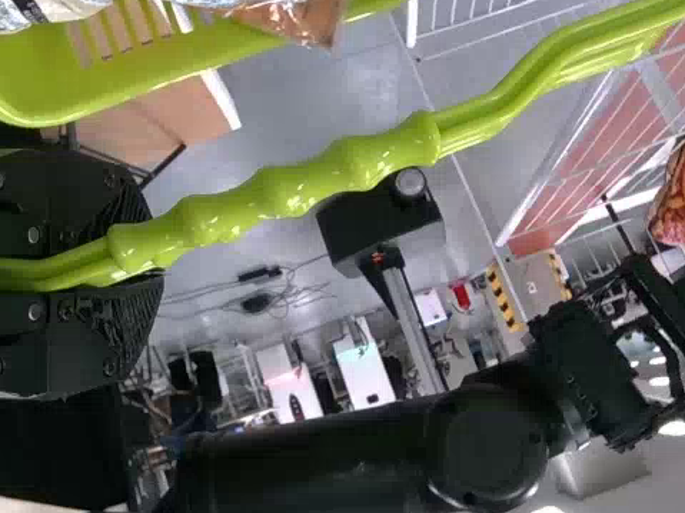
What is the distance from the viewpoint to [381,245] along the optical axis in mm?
2576

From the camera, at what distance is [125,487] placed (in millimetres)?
1169

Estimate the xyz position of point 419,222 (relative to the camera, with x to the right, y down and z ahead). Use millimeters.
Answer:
(347, -154, 2525)

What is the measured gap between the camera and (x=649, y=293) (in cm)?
33.9

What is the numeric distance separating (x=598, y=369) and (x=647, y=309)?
0.051m

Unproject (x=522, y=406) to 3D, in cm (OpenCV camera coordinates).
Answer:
(10.3, 8.6, 31.5)

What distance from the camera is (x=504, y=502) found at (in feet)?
0.951

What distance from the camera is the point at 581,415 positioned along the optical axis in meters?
0.325

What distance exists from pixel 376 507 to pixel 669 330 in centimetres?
20.7

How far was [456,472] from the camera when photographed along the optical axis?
0.296 m

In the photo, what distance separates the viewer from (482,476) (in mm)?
294

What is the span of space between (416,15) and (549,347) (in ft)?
1.484

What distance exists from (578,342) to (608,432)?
0.057 m

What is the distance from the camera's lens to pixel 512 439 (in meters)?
0.301

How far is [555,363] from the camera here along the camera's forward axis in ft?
1.113

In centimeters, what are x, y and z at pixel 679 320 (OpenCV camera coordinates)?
(20.2, 3.8, 32.9)
